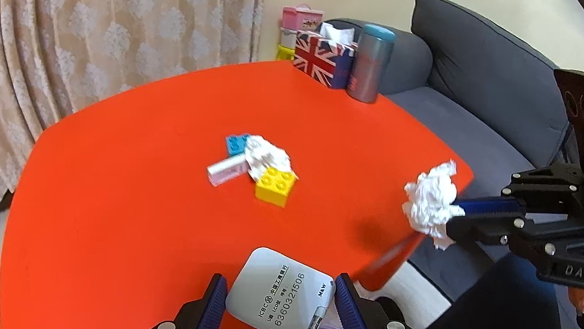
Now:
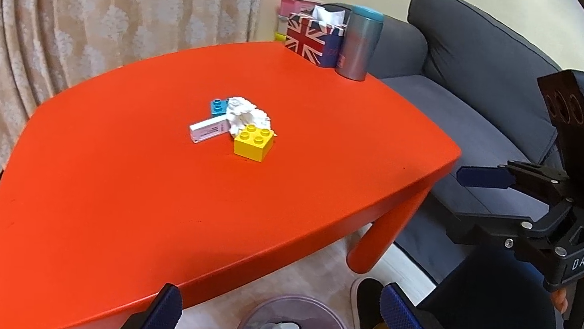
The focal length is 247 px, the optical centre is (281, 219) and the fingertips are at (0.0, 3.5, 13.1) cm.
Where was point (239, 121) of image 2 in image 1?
[260, 165]
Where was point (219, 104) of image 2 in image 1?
[235, 141]
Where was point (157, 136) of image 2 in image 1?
[174, 177]
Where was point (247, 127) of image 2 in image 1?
[268, 169]
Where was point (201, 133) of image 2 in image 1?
[220, 175]
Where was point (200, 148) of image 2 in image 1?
[220, 191]
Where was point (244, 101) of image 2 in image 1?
[263, 141]
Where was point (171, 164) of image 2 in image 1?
[192, 211]
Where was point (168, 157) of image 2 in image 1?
[188, 202]
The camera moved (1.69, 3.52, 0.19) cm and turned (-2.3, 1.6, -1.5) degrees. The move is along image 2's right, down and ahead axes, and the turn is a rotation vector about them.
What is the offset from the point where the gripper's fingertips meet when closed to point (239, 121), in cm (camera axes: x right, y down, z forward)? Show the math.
Same point in image 1: (260, 165)
Lens distortion: too large to triangulate
Depth: about 24.8 cm
Right of the camera: about -4.5 cm
Down from the camera: about -10.5 cm
Offset = (right, down, depth) - fingertips = (-4.5, -10.5, 24.8) - (0.0, 3.5, 13.1) = (-4.5, -14.0, 11.7) cm
Between the fingers? no
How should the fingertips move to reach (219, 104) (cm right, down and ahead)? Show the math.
Same point in image 1: (235, 141)
Lens distortion: too large to triangulate
Depth: about 26.7 cm
Right of the camera: about -7.5 cm
Down from the camera: about -13.9 cm
Offset = (right, down, depth) - fingertips = (-7.5, -13.9, 26.7) - (0.0, 3.5, 13.1) = (-7.5, -17.4, 13.6) cm
Between the fingers? no
